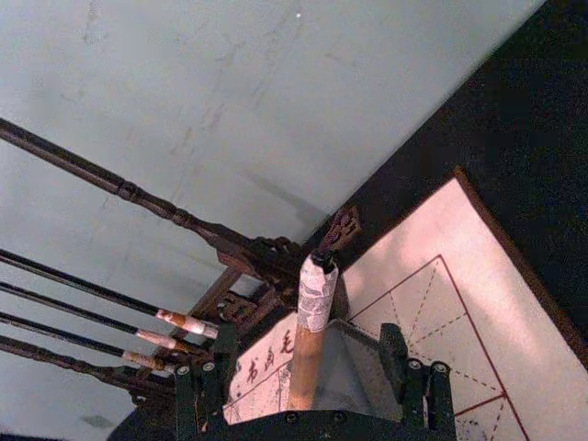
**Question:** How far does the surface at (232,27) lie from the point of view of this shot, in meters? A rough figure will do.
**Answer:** 0.30 m.

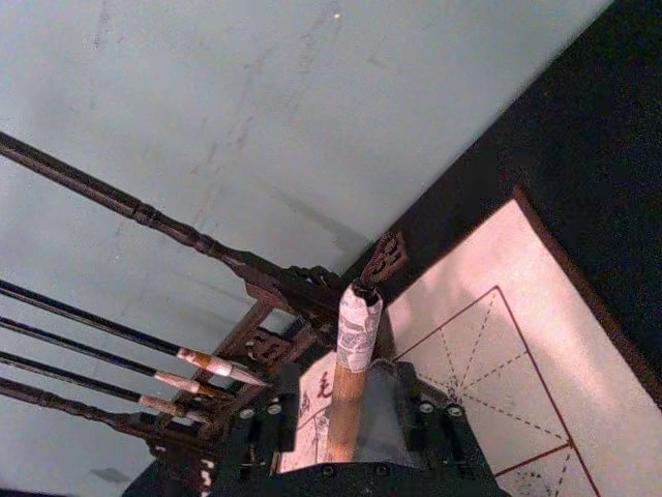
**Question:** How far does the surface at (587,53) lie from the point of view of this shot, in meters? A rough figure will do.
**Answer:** 0.29 m.

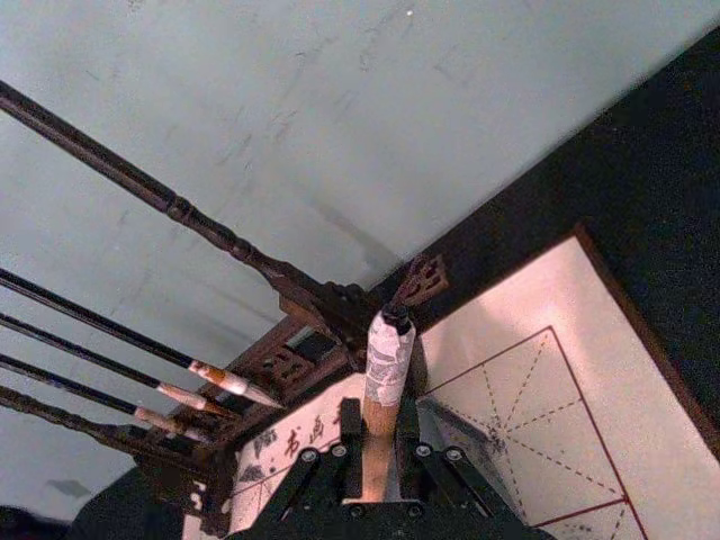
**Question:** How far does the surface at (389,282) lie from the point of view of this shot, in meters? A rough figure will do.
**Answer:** 0.44 m.

